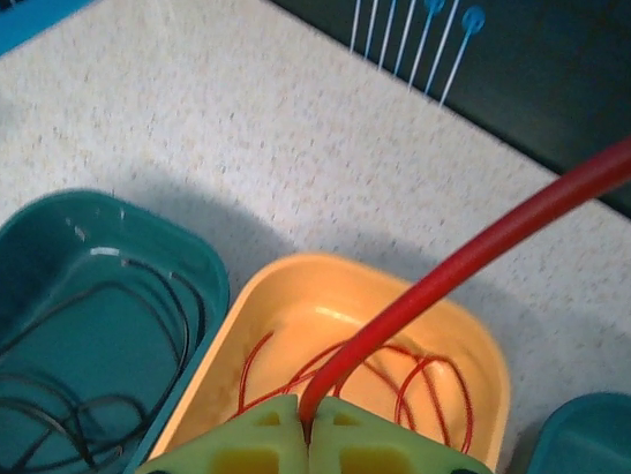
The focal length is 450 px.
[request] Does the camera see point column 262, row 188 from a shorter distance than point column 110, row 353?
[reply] no
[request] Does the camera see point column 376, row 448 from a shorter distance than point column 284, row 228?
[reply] yes
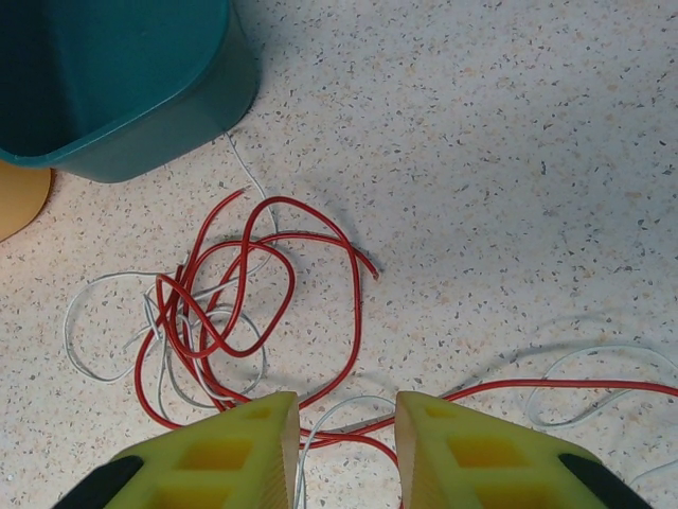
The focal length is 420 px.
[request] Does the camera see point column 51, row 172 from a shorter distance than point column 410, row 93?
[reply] no
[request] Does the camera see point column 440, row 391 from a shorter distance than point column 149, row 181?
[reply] yes
